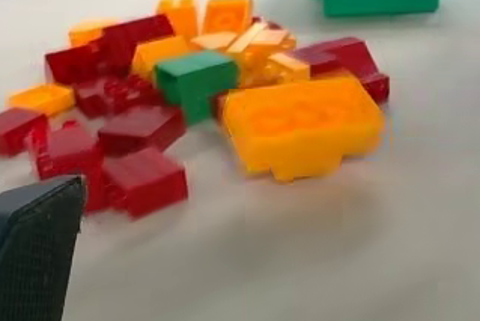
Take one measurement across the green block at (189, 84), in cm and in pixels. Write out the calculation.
Physical size ≈ 4.2 cm
Endpoints: (170, 102), (222, 54)
Apparent size = sqrt((222 - 170)^2 + (102 - 54)^2) = 71 px
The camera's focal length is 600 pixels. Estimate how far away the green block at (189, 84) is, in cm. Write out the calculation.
Depth = focal length * physical size / apparent size = 600 * 4.2 / 71 = 35.5 cm
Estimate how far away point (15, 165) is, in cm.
32.6
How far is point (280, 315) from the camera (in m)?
0.199
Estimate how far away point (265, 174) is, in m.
0.287
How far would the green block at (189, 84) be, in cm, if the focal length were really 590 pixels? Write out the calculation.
Depth = focal length * physical size / apparent size = 590 * 4.2 / 71 = 34.9 cm
